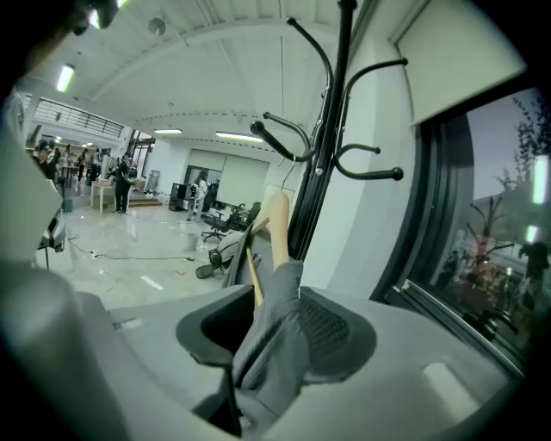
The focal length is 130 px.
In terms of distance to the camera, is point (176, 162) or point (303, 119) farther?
point (176, 162)

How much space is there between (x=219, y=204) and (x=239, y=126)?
2.791 metres

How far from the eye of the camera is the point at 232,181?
4.304 m

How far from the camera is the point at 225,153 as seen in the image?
412.2 cm

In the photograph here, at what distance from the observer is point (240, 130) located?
2762mm

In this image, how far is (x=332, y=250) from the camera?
0.489 m

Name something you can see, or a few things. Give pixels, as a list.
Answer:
- hanger (275, 229)

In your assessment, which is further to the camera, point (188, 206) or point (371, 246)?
point (188, 206)

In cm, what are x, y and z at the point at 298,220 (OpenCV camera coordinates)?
(4.0, 0.0, 23.8)

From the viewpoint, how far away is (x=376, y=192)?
38.2 cm

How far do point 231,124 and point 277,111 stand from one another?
1.192 meters

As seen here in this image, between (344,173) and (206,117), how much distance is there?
12.358ft

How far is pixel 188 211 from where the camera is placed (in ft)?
12.305

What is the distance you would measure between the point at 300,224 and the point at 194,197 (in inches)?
172.91

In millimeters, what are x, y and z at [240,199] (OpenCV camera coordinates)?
(-1241, -710, 4380)

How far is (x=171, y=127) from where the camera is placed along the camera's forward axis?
9.364ft

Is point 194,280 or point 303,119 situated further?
point 303,119

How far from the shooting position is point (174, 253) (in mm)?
1863
